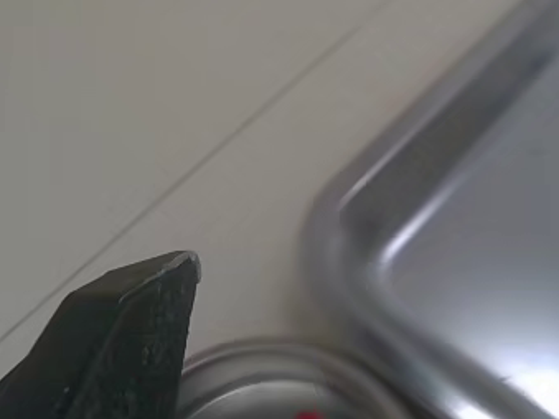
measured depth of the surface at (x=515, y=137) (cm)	26.4
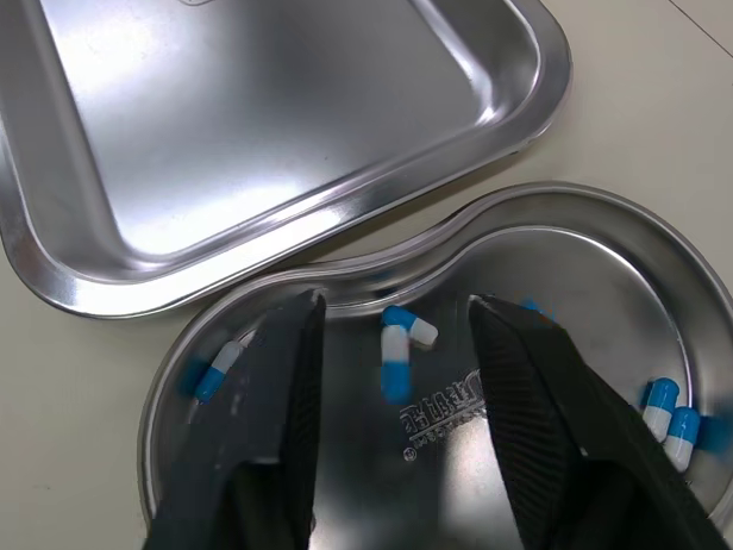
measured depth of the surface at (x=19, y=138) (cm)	16.4
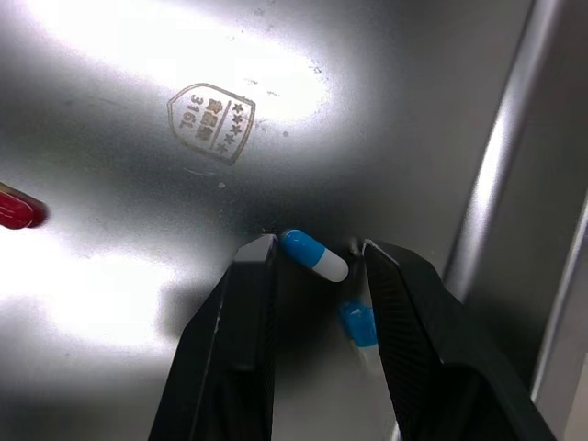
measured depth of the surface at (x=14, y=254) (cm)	9.5
